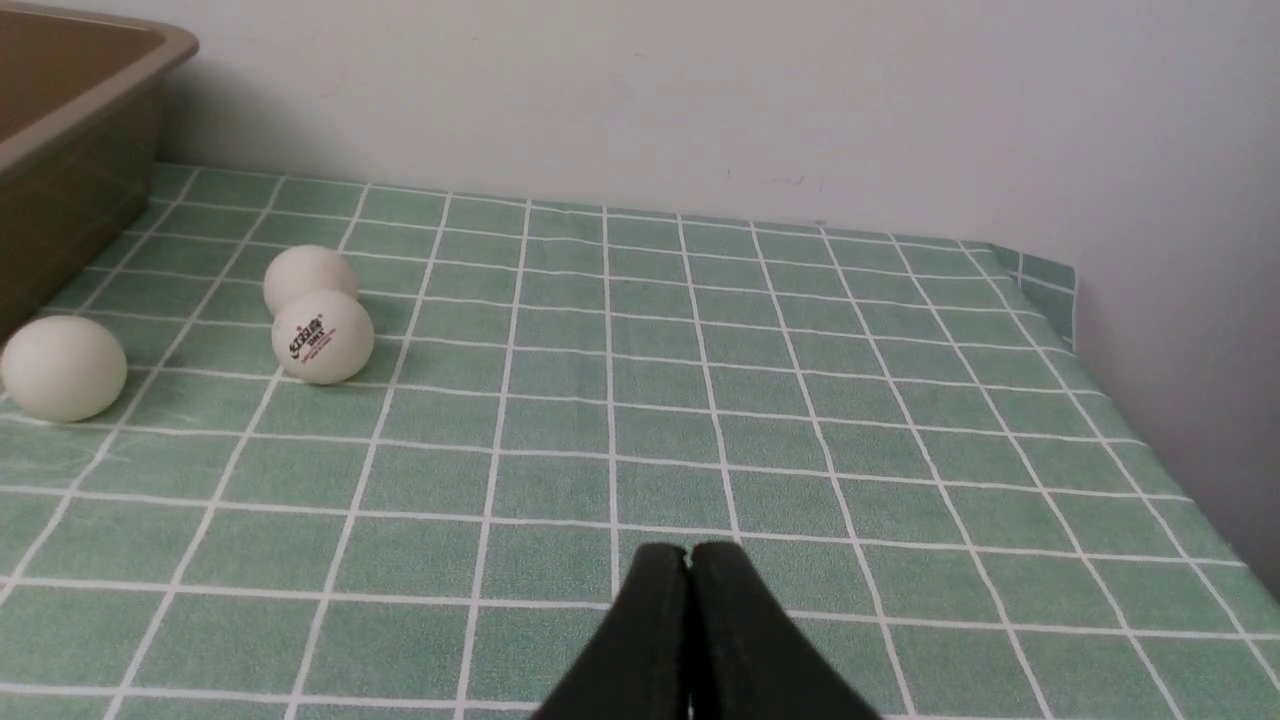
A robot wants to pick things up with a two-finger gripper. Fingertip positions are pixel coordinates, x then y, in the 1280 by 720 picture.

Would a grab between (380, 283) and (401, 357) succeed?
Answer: No

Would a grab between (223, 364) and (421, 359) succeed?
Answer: Yes

